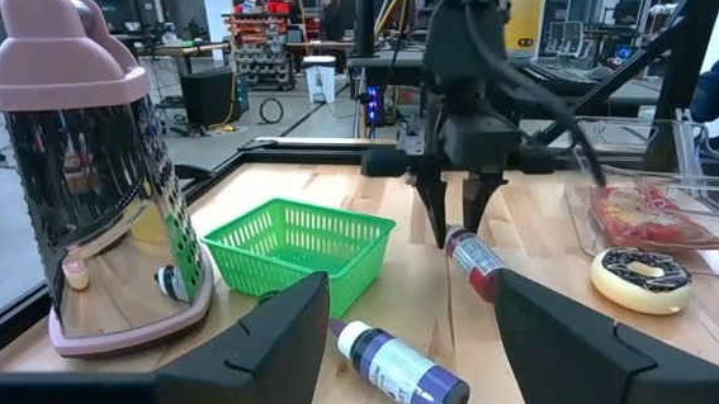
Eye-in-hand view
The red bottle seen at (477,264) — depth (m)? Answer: 0.361
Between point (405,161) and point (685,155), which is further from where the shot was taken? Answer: point (685,155)
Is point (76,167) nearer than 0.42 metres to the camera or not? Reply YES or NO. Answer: YES
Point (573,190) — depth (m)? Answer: 0.536
